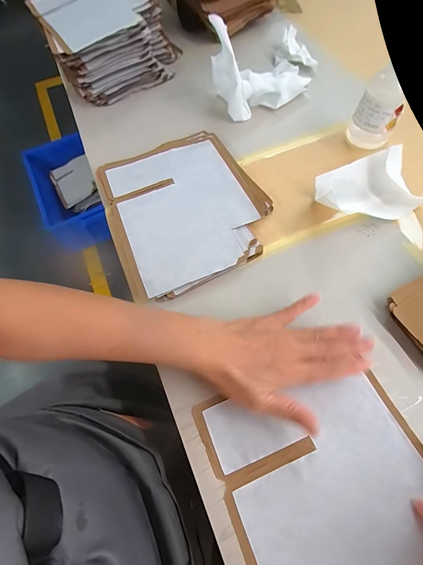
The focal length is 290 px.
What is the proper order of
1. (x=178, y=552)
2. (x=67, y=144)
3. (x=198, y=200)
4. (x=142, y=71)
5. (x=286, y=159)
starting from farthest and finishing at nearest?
(x=67, y=144) > (x=142, y=71) > (x=286, y=159) > (x=198, y=200) > (x=178, y=552)

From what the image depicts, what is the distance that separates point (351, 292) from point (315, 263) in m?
0.057

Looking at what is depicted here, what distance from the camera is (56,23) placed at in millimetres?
534

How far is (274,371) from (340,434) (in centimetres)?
9.5

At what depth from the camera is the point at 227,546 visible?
252 mm

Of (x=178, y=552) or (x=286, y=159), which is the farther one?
(x=286, y=159)

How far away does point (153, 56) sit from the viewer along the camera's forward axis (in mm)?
557

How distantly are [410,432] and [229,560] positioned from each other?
0.208 meters

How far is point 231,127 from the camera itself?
0.509m

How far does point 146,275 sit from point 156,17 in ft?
1.680

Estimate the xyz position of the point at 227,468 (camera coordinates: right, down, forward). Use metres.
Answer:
(0.015, 0.180, 0.279)

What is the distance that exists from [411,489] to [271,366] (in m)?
0.166

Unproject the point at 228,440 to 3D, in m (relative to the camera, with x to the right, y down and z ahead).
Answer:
(0.017, 0.159, 0.290)

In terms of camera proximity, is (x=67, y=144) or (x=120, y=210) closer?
(x=120, y=210)

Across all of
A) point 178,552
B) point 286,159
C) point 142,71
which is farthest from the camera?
point 142,71

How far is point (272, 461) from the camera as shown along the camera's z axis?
0.920 ft

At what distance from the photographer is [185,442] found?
29.1 centimetres

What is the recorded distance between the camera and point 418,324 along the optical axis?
0.316 metres

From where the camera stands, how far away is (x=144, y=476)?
0.304 metres

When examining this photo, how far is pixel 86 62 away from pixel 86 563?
65.6 centimetres

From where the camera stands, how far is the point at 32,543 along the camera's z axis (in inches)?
7.51

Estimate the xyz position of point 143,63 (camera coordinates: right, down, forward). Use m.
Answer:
(-0.130, -0.417, 0.548)

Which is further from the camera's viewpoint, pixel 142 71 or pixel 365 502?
pixel 142 71
